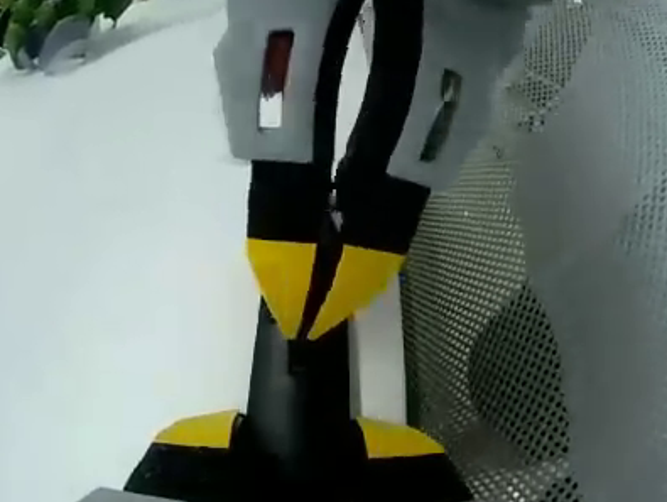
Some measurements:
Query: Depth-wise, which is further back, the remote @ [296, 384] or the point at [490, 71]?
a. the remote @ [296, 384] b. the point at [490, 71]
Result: a
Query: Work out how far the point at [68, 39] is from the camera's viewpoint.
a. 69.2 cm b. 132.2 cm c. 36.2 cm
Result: c
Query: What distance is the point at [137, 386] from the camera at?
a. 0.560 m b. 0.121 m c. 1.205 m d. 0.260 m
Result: b
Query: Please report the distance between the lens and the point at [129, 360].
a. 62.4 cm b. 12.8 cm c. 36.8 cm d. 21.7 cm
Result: b
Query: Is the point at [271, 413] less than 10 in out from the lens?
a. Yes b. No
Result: a
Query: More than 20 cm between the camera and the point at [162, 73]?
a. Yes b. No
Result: a
